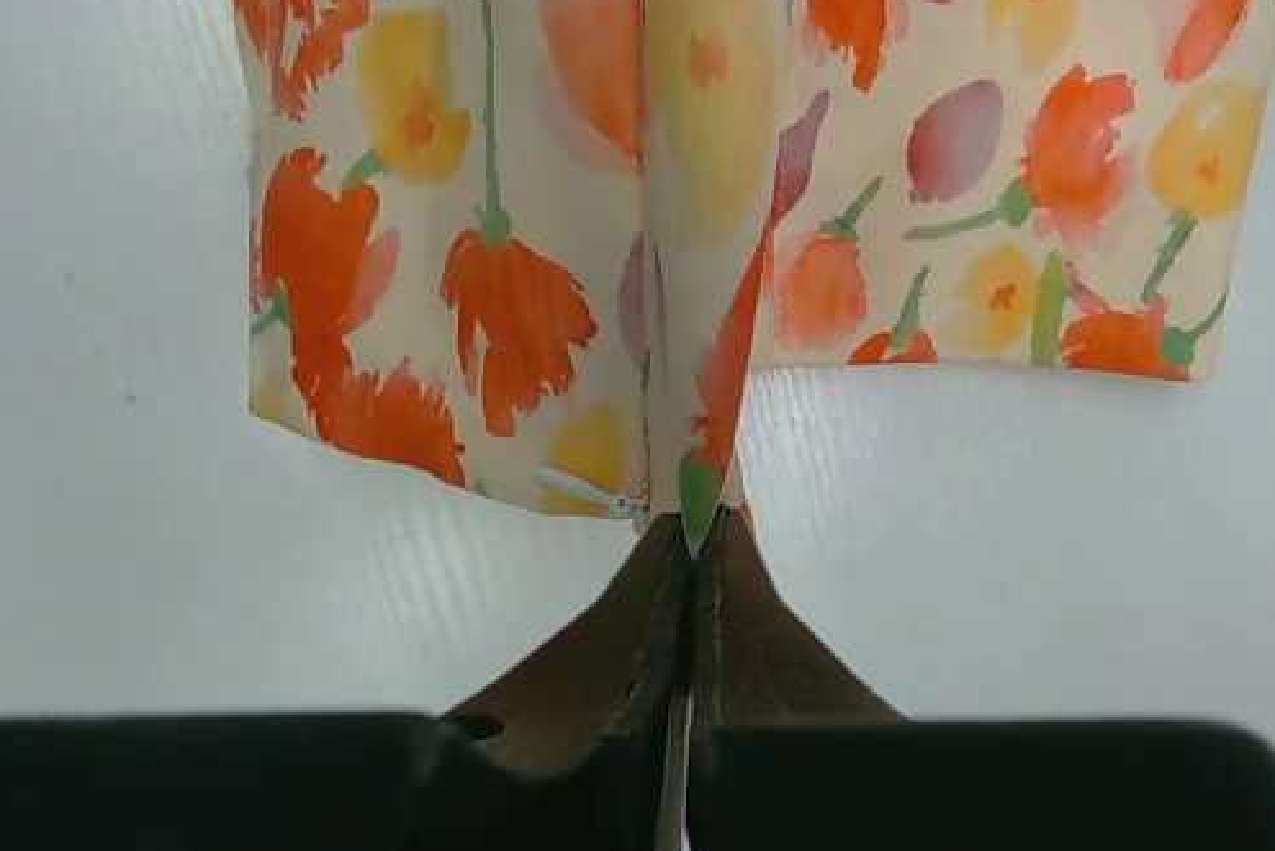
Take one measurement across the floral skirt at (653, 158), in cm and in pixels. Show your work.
Actual size ~ 23.5 cm
Opposite edges: (255, 158), (1253, 158)
Size in pixels = 1253 - 255 = 998 px
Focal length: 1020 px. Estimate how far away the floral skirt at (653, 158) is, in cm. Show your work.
Depth = focal length * actual size / size in pixels = 1020 * 23.5 / 998 = 24.0 cm
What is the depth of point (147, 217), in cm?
23.2
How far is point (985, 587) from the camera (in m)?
0.279
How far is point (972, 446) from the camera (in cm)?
26.8
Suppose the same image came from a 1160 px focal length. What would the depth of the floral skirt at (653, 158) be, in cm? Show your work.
Depth = focal length * actual size / size in pixels = 1160 * 23.5 / 998 = 27.3 cm
